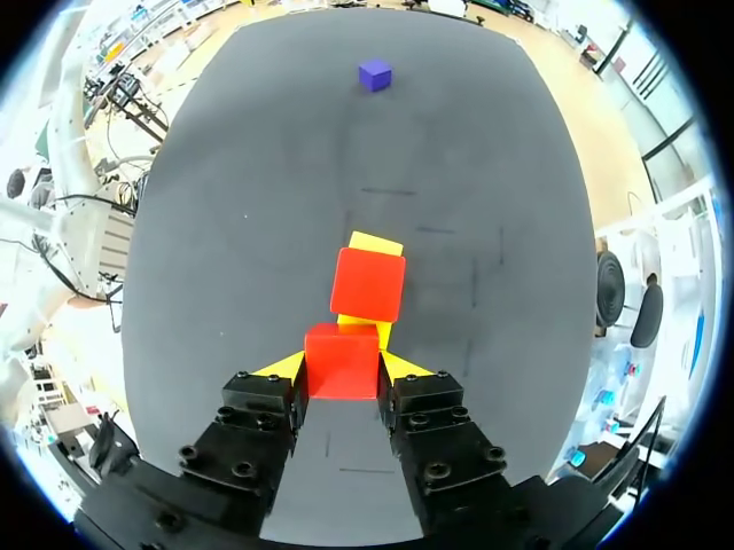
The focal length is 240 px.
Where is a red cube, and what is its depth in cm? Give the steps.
Position in the image: (343, 356)
Opposite edges: (306, 362), (379, 362)
Size in the image = 379 − 306 = 73 px
Physical size ≈ 3.2 cm
Distance = focal length × physical size ÷ size in the image = 240 × 3.2 ÷ 73 = 10.5 cm
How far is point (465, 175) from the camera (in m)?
0.228
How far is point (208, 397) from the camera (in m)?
0.218
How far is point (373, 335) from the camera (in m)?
0.101
